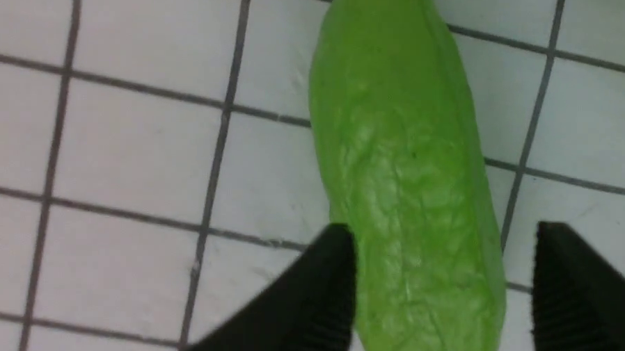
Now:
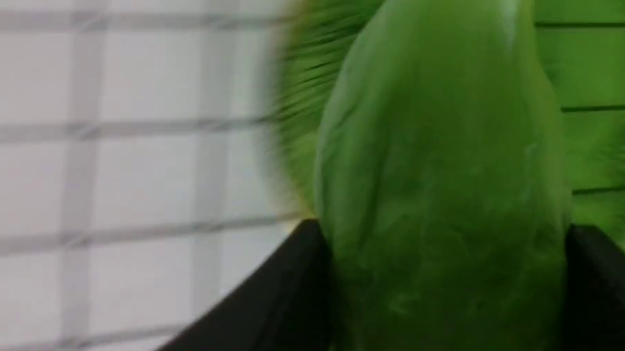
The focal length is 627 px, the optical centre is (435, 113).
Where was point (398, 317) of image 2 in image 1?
moved
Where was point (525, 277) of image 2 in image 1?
moved
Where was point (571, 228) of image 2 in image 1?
on the gripper
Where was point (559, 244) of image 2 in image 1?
on the gripper
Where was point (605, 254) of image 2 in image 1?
on the gripper
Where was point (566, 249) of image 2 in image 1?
on the gripper
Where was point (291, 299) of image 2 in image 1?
on the gripper
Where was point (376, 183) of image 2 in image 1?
moved
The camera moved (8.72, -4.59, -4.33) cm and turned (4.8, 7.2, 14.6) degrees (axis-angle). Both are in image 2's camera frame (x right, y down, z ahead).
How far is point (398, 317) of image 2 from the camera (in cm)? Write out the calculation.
Same point in image 1: it moved, so can't triangulate
Estimated depth: about 10.0 cm
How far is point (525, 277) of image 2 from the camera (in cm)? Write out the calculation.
Same point in image 1: it moved, so can't triangulate
Estimated depth: about 9.9 cm
